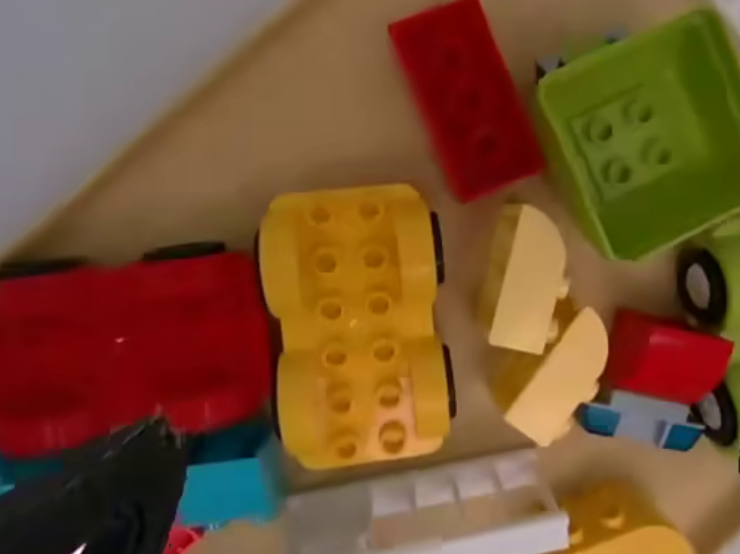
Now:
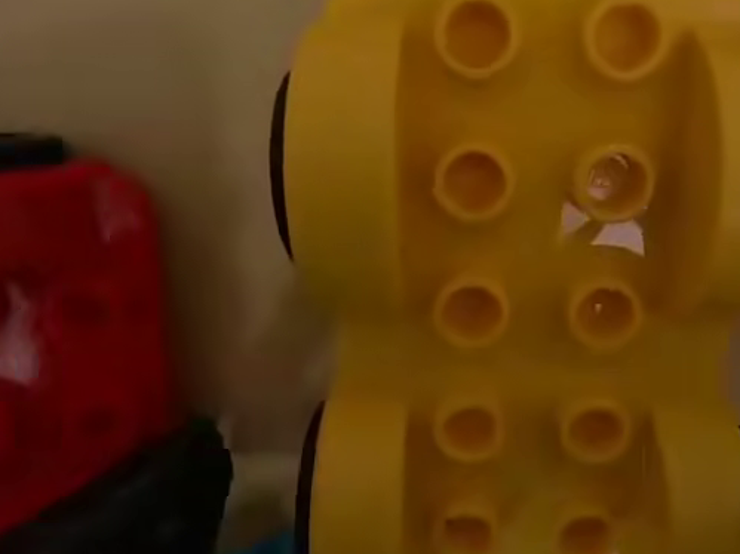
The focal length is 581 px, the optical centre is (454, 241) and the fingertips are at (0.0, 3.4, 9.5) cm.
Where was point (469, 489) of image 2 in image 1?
[338, 386]
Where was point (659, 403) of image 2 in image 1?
[404, 338]
